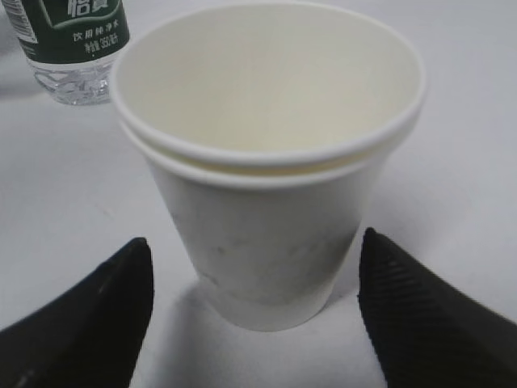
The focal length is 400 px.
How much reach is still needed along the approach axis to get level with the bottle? 118mm
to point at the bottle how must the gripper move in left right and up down left by 92mm, up by 54mm
